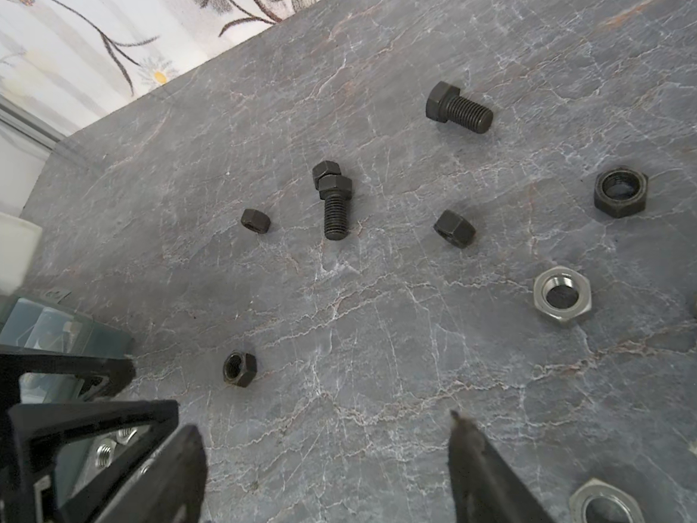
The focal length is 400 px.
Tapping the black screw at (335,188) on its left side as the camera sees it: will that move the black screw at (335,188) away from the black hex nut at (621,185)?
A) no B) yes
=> A) no
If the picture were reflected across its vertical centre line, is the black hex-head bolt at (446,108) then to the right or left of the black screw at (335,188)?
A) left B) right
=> A) left
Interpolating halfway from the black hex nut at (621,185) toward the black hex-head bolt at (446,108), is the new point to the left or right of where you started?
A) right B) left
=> B) left
